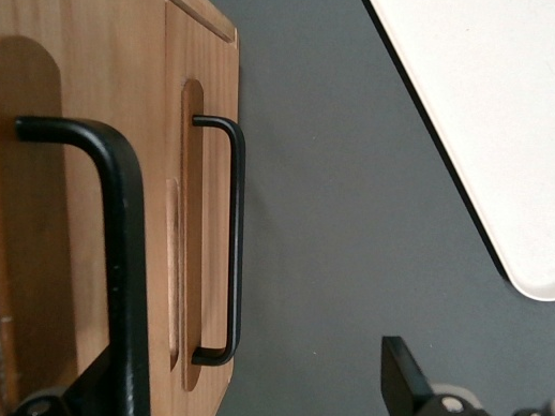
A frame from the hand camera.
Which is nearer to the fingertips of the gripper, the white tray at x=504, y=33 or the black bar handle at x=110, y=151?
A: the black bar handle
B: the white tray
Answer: A: the black bar handle
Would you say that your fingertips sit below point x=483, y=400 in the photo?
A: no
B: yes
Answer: A: no
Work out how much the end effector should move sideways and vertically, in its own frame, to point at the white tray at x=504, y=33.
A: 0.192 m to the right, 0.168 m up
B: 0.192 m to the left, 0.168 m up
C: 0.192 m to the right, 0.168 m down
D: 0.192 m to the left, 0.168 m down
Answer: A: 0.192 m to the right, 0.168 m up
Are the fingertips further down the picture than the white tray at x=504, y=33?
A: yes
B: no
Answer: A: yes
